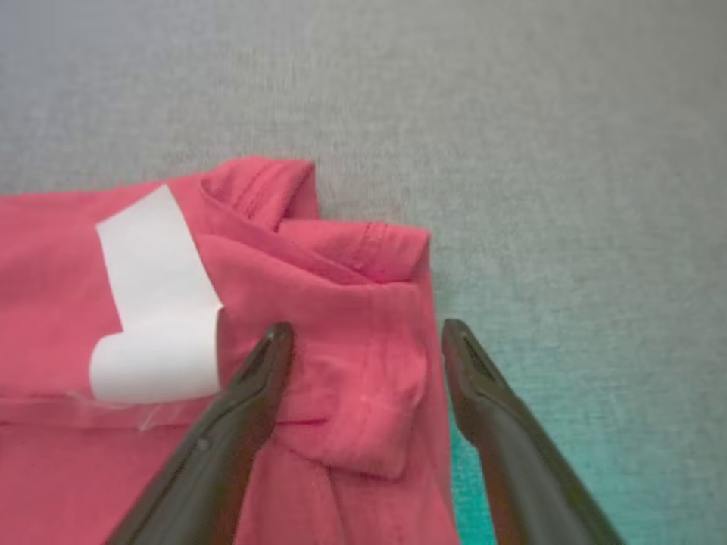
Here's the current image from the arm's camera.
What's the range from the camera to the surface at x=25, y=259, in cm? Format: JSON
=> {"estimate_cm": 10}
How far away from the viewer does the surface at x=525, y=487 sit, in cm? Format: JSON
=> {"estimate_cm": 6}
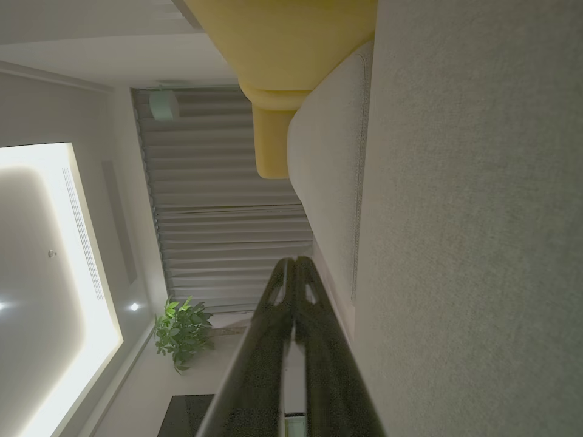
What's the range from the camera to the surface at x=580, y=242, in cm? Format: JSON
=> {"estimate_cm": 11}
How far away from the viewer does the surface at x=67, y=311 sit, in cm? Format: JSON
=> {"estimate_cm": 277}
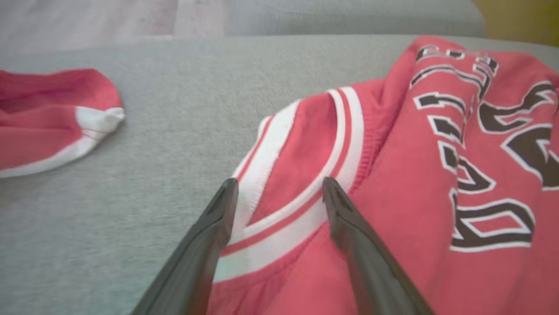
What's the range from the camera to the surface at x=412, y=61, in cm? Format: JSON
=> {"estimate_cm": 14}
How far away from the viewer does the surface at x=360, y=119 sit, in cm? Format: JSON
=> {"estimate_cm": 12}
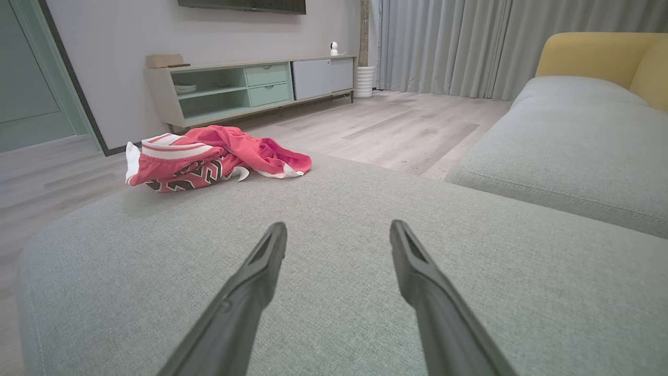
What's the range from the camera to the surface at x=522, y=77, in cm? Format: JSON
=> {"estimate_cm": 278}
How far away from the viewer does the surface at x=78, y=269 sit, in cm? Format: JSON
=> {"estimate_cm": 27}
